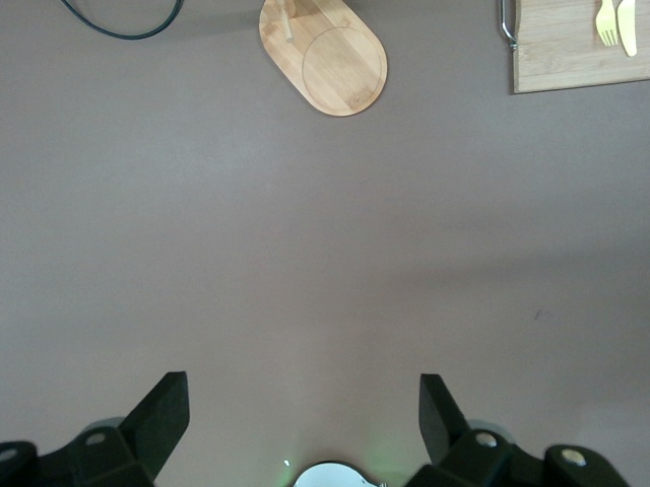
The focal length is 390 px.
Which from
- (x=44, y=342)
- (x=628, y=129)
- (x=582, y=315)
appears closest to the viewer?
(x=628, y=129)

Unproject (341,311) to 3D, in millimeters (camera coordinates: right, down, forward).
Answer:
(23, 109, 670)

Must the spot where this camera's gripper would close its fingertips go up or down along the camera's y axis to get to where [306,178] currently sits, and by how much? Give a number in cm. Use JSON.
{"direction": "up", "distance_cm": 17.5}

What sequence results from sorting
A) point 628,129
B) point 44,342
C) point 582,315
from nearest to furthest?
point 628,129
point 582,315
point 44,342

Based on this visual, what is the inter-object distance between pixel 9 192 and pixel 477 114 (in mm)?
779

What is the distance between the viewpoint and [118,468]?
3.49 inches

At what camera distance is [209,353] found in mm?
693

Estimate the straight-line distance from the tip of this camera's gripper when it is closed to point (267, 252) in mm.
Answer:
505

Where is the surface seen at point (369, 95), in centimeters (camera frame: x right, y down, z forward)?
(6.3, -23.3, 60.1)

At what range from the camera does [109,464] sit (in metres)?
0.093

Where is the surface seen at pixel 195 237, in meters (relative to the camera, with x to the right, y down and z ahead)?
(-0.222, -0.017, 0.659)

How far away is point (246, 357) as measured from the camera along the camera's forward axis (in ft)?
2.271

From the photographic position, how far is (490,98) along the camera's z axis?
60.0 centimetres

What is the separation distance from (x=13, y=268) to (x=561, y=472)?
844 mm

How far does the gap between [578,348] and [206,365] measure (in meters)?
0.644

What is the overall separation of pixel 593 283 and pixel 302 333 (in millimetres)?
492

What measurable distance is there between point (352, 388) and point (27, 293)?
0.598m

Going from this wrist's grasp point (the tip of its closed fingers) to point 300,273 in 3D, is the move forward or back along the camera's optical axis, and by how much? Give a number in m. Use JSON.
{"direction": "forward", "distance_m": 0.497}

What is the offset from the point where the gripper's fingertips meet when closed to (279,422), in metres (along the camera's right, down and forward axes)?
(-0.078, 0.255, 0.548)

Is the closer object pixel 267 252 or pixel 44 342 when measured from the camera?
pixel 267 252

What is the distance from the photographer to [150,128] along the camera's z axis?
63.1cm

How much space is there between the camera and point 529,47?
1.879ft

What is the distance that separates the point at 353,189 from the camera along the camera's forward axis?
63.4 cm

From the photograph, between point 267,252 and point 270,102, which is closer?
point 270,102

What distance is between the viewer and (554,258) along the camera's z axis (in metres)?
0.639

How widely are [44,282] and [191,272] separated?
266mm

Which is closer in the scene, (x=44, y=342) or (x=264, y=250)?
(x=264, y=250)
